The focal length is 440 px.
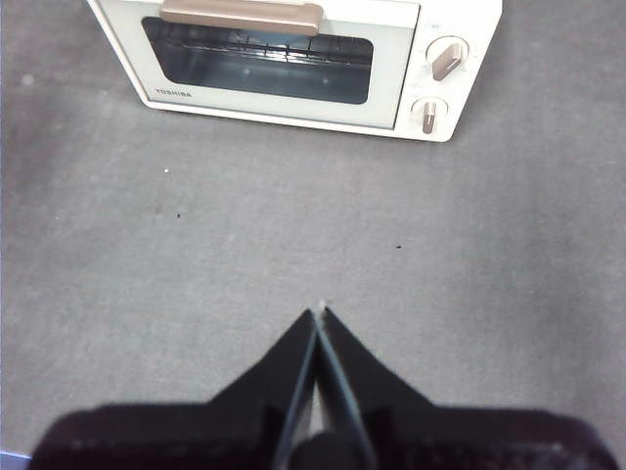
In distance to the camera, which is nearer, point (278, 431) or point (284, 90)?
point (278, 431)

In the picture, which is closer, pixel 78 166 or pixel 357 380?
pixel 357 380

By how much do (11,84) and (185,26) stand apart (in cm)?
30.9

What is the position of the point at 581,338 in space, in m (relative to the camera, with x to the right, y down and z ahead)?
(0.264, 0.106, 0.450)

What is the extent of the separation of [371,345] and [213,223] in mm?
216

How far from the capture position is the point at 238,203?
19.80 inches

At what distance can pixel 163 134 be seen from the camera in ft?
1.767

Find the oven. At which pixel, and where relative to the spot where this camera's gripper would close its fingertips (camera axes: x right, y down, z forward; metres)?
(293,55), offset (-0.026, -0.200, 0.298)

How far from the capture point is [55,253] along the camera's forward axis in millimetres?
474

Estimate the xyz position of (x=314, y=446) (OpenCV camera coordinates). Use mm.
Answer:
(-1, 49, 101)

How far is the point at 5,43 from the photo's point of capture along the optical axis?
23.42 inches

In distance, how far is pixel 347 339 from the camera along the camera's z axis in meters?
0.109

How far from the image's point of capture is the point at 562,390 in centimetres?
42.9

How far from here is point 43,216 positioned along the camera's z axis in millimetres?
491

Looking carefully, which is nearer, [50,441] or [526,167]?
[50,441]

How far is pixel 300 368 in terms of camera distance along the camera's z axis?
3.65 inches

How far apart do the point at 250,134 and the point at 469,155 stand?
0.878 ft

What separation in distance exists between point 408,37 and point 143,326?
37.2cm
